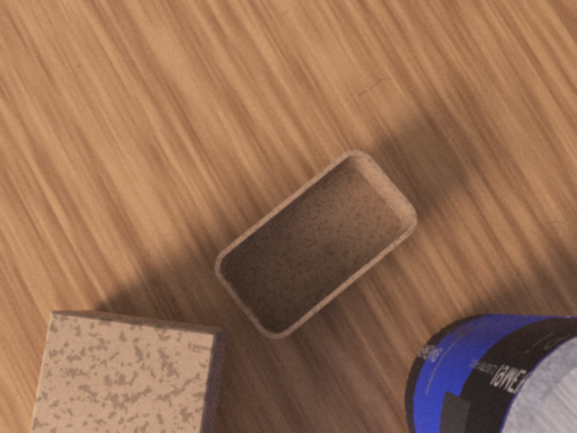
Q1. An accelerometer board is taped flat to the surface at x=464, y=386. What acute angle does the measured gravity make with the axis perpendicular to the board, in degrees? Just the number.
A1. 90

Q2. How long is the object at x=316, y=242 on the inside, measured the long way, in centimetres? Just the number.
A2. 6.6

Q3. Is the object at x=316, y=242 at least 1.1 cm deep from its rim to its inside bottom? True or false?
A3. true

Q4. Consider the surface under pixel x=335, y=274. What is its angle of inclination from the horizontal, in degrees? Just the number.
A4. 0

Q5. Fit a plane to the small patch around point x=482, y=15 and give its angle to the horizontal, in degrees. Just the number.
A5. 0

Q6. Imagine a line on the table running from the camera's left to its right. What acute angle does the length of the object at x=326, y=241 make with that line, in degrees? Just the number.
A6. 39

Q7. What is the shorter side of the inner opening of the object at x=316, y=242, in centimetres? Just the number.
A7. 3.4

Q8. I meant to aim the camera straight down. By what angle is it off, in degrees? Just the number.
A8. 8

